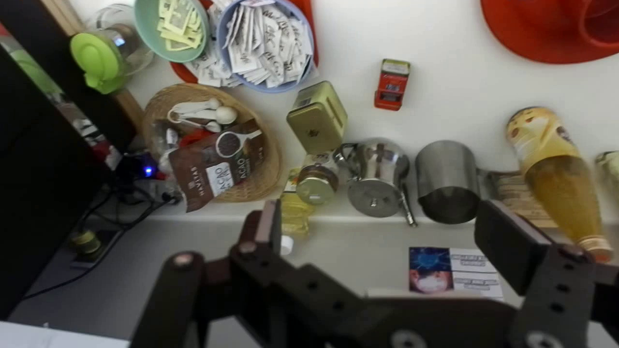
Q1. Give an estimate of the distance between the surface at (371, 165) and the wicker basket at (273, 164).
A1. 217mm

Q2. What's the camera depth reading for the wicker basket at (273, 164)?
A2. 744mm

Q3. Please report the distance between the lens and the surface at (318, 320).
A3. 82mm

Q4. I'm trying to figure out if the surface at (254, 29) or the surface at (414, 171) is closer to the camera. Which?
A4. the surface at (254, 29)

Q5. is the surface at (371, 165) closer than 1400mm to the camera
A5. yes

